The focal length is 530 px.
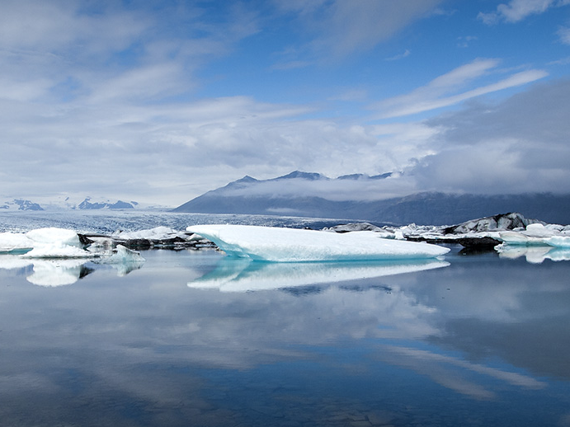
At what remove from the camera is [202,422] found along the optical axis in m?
2.77

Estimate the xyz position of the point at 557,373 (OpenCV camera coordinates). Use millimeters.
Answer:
(1858, 1111, 3894)

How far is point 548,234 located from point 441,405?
33126 millimetres

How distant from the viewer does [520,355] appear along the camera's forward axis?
4.43 meters

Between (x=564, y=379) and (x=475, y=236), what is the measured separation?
3051 centimetres

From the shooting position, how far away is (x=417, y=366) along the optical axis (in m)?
4.04

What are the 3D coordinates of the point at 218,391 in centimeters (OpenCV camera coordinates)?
(-43, 114, 333)

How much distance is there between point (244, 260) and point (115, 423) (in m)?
16.4

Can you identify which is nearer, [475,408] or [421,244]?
[475,408]

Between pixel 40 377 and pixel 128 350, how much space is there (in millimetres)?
948

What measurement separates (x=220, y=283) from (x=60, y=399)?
7.18 metres

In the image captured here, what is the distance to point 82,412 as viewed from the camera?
284cm

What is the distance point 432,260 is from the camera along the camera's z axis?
18217mm

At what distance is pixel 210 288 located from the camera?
9.29 metres

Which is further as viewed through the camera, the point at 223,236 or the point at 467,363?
the point at 223,236

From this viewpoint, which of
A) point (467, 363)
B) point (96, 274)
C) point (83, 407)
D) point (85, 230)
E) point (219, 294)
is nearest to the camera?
point (83, 407)

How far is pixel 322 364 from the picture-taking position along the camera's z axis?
4045mm

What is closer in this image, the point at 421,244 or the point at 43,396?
the point at 43,396

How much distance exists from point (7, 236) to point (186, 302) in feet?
58.5

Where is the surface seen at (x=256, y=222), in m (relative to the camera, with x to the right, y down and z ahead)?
(-3.10, 0.99, 56.79)

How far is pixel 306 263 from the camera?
16646 mm

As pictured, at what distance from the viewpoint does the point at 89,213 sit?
5690 cm

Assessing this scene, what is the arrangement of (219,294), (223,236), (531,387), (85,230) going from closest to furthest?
(531,387)
(219,294)
(223,236)
(85,230)
